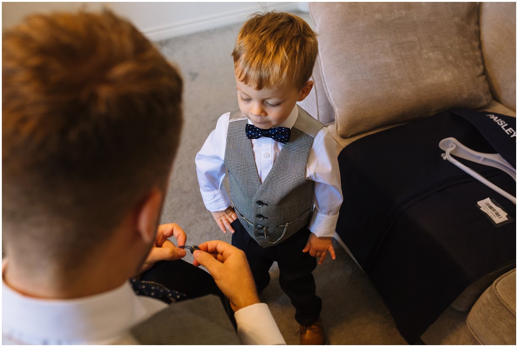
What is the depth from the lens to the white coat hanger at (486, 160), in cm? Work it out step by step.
Opposite edges: (440, 149), (515, 196)
Physical size across the line of sight ≈ 31.0 cm
Size in pixels = √((515 - 440)² + (196 - 149)²) = 89 px
Focal length ≈ 390 px
Depth = focal length · physical size / size in pixels = 390 · 31.0 / 89 = 135.8 cm
